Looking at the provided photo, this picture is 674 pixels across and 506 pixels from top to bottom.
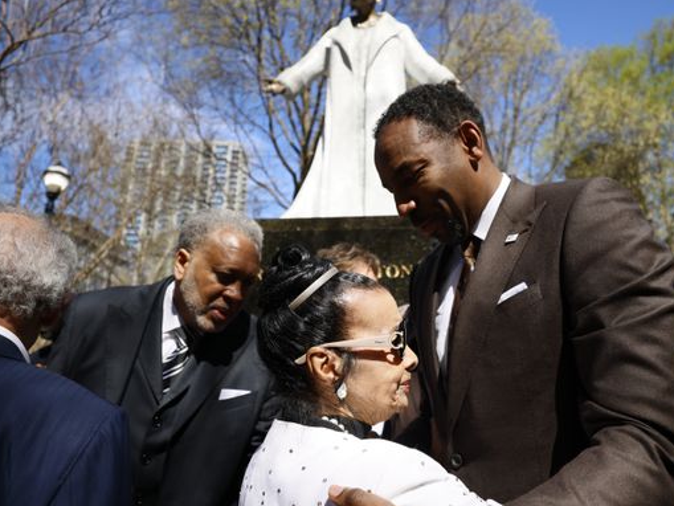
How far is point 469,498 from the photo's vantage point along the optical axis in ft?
4.25

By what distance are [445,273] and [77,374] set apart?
198 centimetres

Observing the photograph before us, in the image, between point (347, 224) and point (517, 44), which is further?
point (517, 44)

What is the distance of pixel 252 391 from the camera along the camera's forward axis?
3.05 metres

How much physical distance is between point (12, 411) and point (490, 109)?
18.3 metres

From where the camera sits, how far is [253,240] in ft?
12.0

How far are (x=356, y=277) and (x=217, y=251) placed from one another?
172 cm

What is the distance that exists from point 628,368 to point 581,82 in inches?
804

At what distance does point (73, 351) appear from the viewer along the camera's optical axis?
3253mm

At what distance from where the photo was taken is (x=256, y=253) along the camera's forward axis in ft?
11.9

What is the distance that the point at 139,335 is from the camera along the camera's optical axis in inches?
129

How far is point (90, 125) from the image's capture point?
1567cm

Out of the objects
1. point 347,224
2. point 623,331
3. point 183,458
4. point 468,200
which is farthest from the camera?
point 347,224

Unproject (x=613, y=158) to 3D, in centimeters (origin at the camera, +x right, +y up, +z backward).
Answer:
(938, 321, -2153)

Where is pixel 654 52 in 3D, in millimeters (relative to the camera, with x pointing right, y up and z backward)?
(13712, 8667, -27205)

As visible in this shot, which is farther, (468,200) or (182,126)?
(182,126)

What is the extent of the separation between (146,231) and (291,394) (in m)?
19.8

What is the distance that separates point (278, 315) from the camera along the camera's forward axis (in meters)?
1.88

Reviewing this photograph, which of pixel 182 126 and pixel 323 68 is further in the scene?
pixel 182 126

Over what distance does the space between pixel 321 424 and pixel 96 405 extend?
20.6 inches

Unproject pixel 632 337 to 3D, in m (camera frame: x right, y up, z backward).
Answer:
(0.61, -0.17, -1.32)

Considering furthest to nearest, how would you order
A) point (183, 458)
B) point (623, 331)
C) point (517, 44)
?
point (517, 44) → point (183, 458) → point (623, 331)

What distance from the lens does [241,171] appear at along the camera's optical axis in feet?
59.2
